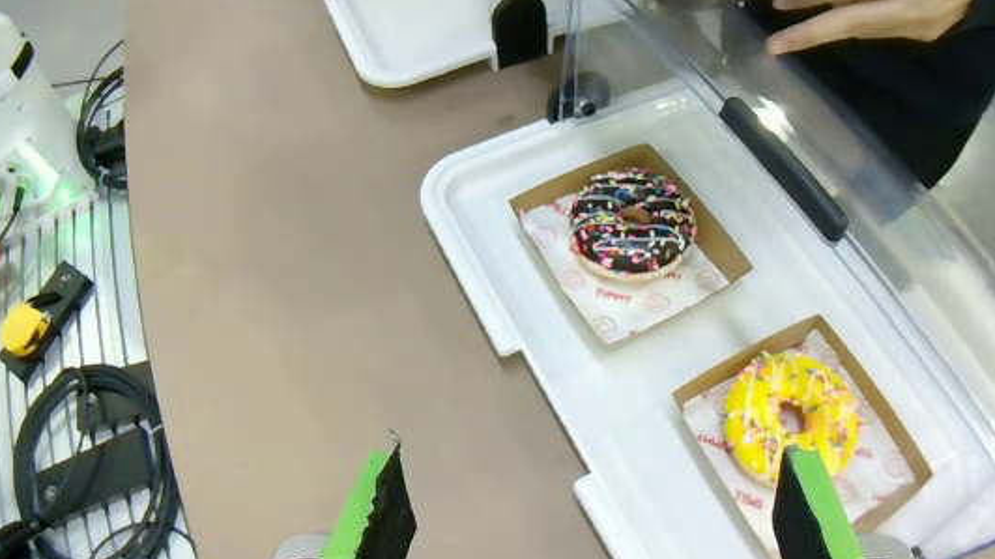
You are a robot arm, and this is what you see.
Q: When the sprinkled chocolate donut at column 634, row 227 and the yellow donut at column 788, row 384 are slid together sideways, which edge of the yellow donut at column 788, row 384 makes contact, left or right?
A: left
Q: If a tool sweeps the yellow donut at column 788, row 384 rightward in the camera image, does the yellow donut at column 788, row 384 get closer to the sprinkled chocolate donut at column 634, row 227?
A: no
